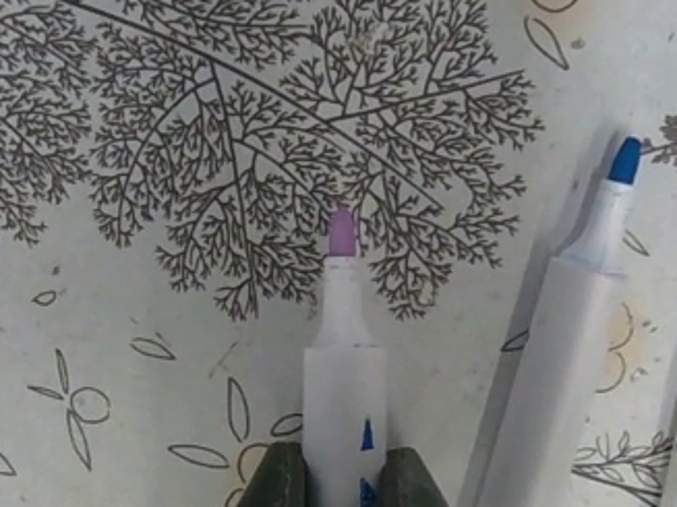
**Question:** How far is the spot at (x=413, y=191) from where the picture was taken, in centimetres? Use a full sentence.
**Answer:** The image puts the spot at (x=413, y=191) at a depth of 14.3 cm.

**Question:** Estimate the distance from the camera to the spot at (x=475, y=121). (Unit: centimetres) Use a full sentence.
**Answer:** The camera is separated from the spot at (x=475, y=121) by 14.1 cm.

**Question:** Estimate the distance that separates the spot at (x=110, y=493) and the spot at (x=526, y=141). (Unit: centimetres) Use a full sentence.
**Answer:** A string stretched from the spot at (x=110, y=493) to the spot at (x=526, y=141) would measure 9.1 cm.

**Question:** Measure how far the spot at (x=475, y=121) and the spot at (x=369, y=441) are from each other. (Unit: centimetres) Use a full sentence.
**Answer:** The spot at (x=369, y=441) lies at a distance from the spot at (x=475, y=121) of about 5.2 cm.

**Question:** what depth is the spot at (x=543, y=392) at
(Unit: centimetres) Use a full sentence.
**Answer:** The camera sees the spot at (x=543, y=392) at a depth of 14.1 cm.

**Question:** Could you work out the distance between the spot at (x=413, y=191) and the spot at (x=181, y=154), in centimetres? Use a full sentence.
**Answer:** The estimated distance from the spot at (x=181, y=154) to the spot at (x=413, y=191) is 3.7 cm.

